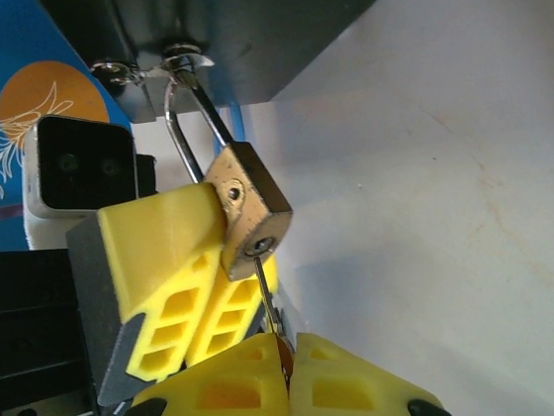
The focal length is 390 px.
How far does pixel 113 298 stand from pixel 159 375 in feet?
0.11

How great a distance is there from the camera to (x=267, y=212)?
3.64 inches

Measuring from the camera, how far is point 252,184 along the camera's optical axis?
0.10 m

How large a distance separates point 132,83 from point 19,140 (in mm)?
593

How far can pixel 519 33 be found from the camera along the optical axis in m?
0.07

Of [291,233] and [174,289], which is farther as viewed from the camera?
[291,233]

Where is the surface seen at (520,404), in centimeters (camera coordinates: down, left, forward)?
(4.4, -5.5, 8.6)

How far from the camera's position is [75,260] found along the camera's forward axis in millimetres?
131

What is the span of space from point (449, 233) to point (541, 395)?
0.131 ft

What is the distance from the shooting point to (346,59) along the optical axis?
0.14 m

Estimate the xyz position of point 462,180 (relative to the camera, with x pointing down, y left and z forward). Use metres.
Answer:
(-0.006, -0.044, 0.091)

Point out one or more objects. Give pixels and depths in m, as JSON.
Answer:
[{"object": "brass padlock", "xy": [249, 211], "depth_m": 0.097}, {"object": "thin silvery key", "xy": [266, 292], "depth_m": 0.113}]

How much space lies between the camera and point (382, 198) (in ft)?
0.43

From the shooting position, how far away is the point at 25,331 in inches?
5.20

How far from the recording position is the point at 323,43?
0.471 ft

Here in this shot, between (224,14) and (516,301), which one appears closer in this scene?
(516,301)

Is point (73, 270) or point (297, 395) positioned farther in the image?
point (73, 270)

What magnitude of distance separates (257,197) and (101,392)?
0.248ft
